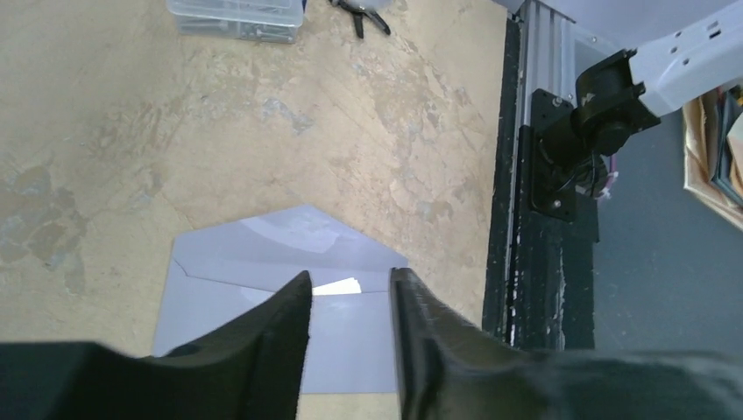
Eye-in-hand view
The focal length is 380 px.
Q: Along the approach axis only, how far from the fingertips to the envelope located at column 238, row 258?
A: 4.6 inches
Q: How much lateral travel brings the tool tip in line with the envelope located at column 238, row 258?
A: Left: 4.6 inches
